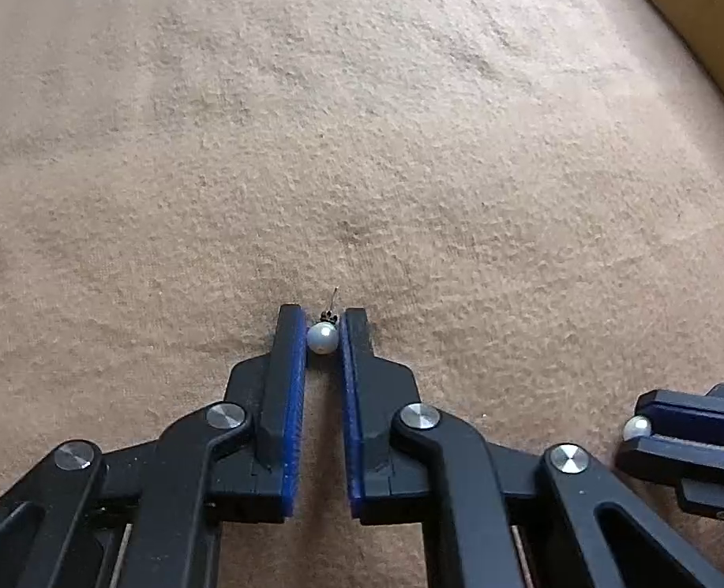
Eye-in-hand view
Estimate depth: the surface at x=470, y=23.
around 16.8 centimeters
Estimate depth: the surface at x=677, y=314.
around 14.5 centimeters
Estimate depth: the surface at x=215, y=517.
around 7.1 centimeters
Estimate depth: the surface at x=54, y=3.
around 13.9 centimeters
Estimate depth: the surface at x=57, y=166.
around 12.3 centimeters
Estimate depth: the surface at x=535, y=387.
around 13.1 centimeters
